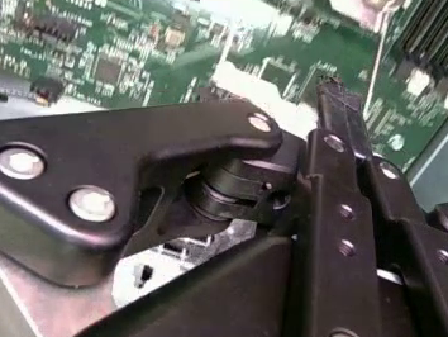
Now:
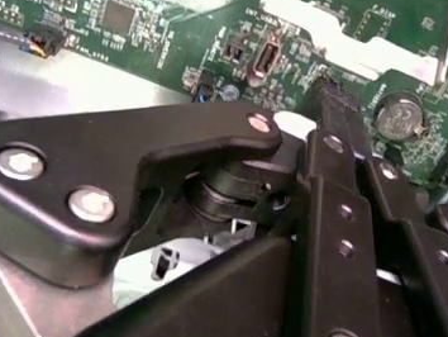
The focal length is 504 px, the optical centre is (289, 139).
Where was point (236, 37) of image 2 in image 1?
[205, 86]
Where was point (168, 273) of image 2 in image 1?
[147, 283]
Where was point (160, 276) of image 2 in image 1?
[140, 285]
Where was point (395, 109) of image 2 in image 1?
hidden
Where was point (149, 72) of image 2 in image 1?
hidden
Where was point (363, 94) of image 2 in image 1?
hidden
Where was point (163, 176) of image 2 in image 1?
on the gripper
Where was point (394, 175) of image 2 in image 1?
on the gripper
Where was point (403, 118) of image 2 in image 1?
hidden
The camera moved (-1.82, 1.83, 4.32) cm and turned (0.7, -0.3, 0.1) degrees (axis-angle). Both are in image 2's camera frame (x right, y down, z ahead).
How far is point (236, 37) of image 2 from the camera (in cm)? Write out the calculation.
In image 1: (205, 86)
Lens distortion: small
Without the rotation = (205, 86) rotated by (-0.7, 0.3, -0.1) degrees = (208, 92)
Shift in y = 92 - 37 = 55 px
Pixels from centre = 92 - 139 = -47 px
Depth = (focal length * move down - pixels from centre * move ahead) / shift = (504 * 1.83 - (-47) * 4.32) / 55 = (922.32 - (-203.04)) / 55 = 1125.36 / 55 = 20.5 cm
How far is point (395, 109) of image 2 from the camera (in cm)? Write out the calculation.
In image 1: hidden, so can't triangulate
Depth: about 21.2 cm
